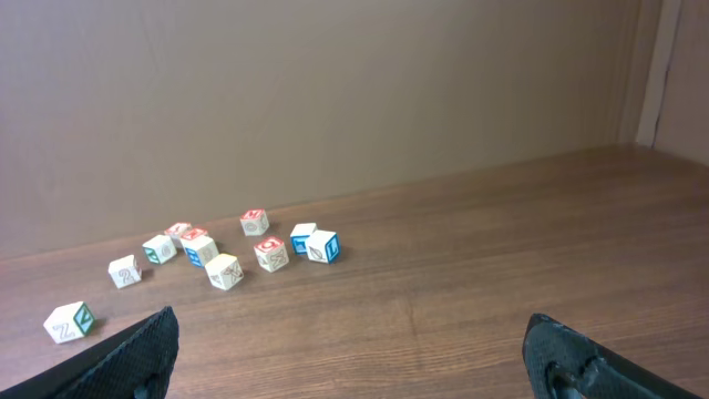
[INFO] the small pale wooden cube at (70, 320) from gripper fingertips: 444 mm
